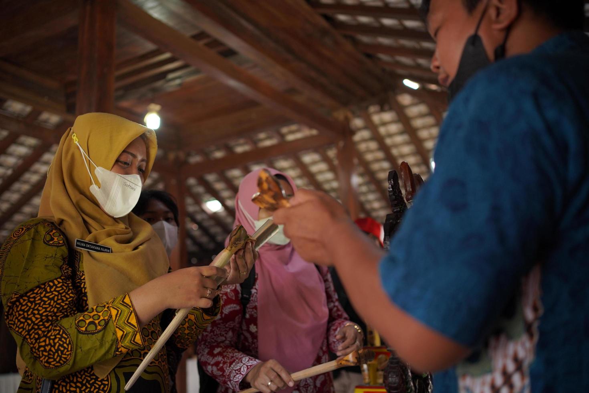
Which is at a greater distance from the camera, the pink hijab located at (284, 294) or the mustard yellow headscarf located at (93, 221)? the pink hijab
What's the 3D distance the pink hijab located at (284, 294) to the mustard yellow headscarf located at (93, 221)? 1.9 feet
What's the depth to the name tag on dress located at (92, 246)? 5.5 feet
